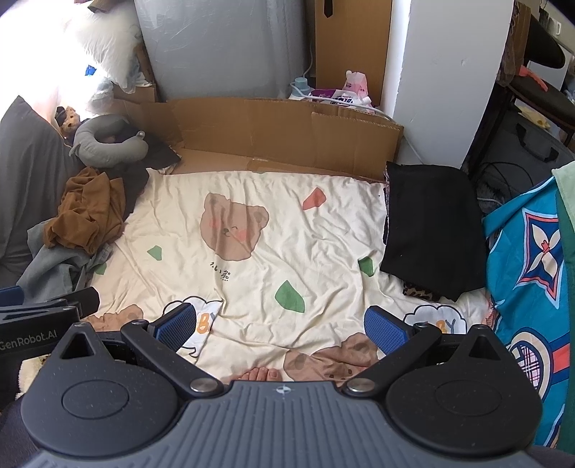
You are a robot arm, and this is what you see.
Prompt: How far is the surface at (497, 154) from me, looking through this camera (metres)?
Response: 0.658 metres

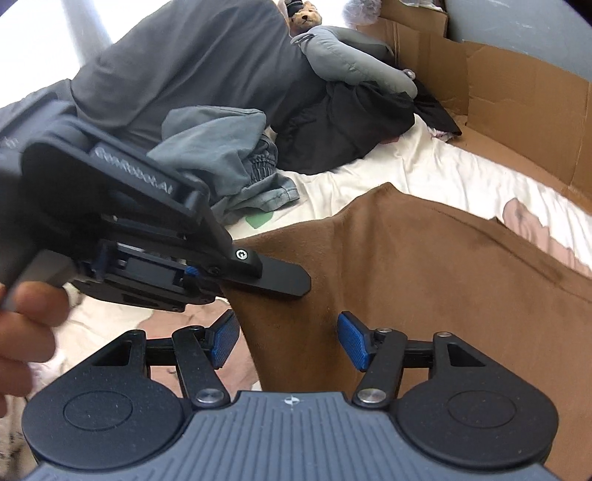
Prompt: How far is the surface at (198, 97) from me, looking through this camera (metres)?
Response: 0.513 metres

